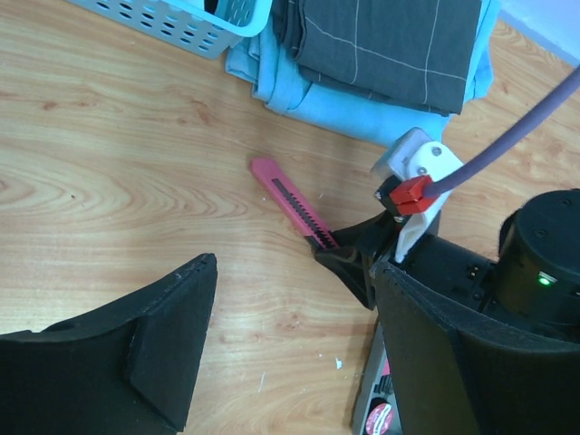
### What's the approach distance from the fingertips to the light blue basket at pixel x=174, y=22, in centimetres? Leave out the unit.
18.9

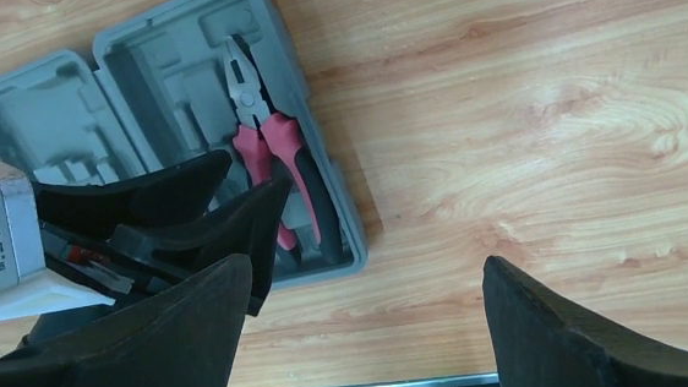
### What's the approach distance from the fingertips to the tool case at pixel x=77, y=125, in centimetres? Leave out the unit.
18.6

